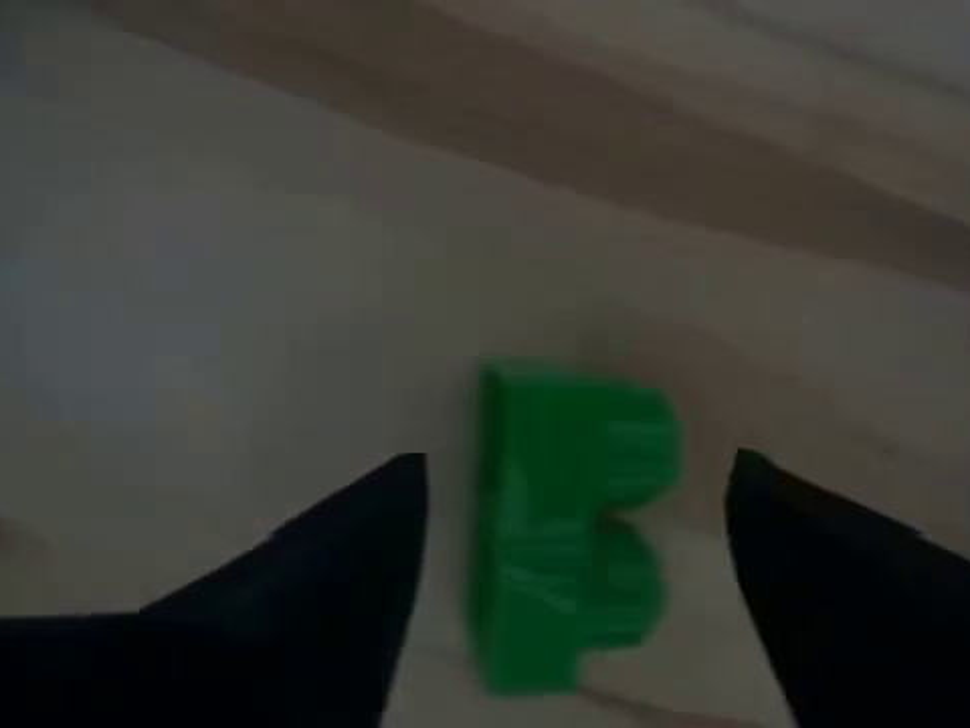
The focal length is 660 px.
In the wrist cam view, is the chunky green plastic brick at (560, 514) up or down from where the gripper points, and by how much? down by 0.013 m
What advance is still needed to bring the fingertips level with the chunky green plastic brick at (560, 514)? around 0.009 m
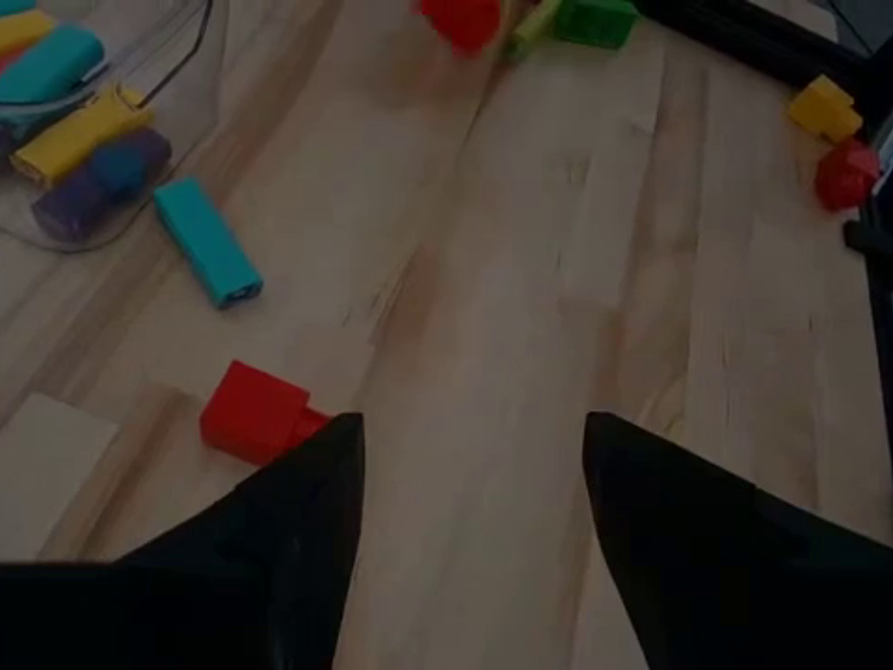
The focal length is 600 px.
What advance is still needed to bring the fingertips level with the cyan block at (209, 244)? around 0.214 m
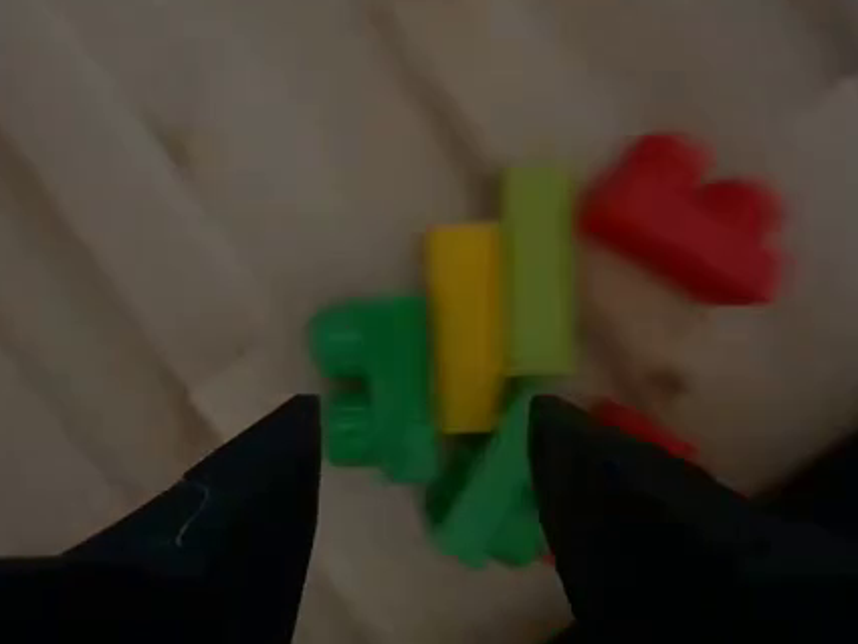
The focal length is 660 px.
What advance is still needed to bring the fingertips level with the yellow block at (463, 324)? around 0.116 m
